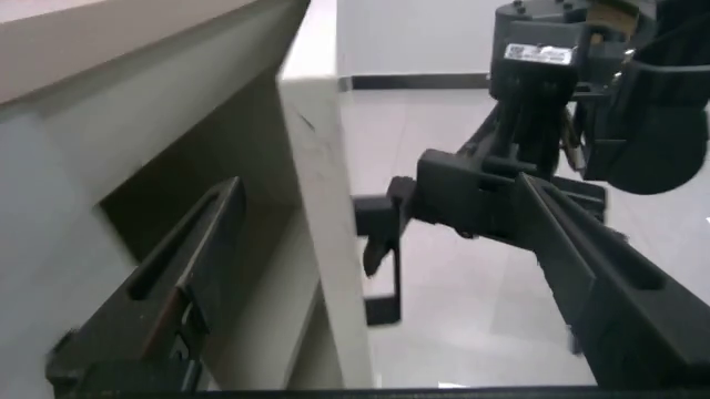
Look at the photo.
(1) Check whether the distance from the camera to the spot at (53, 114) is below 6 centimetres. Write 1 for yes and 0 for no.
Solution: 0
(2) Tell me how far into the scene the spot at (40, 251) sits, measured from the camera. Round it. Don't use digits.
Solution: fourteen centimetres
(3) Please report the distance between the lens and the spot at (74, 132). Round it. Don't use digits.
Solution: sixteen centimetres
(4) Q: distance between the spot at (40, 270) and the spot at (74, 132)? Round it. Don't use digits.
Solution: six centimetres
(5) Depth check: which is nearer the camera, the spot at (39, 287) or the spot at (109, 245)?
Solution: the spot at (39, 287)
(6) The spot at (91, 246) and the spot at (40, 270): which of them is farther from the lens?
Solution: the spot at (91, 246)
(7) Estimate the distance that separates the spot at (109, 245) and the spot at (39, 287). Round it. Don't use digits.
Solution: three centimetres
